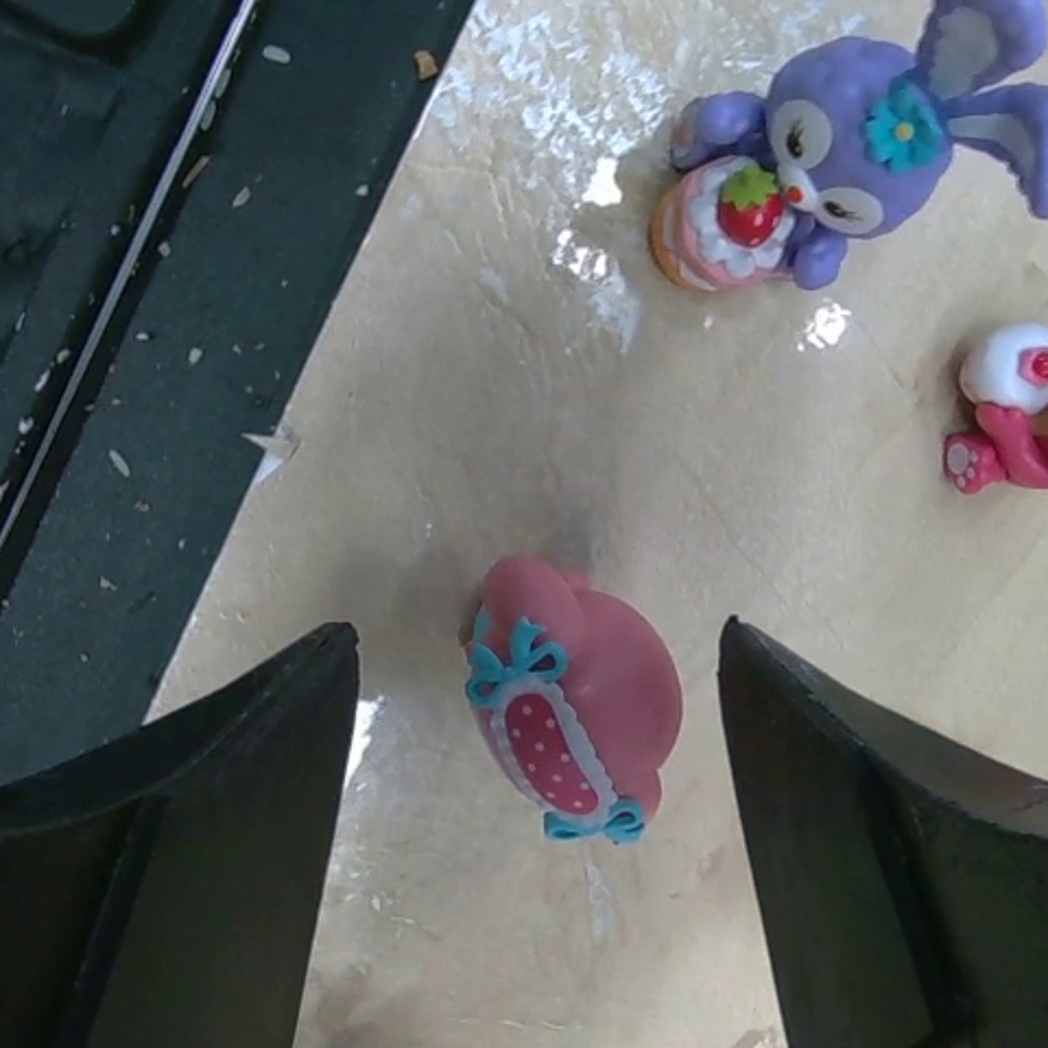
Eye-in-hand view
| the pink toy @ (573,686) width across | 4.0cm |
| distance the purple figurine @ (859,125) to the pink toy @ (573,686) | 10.8cm |
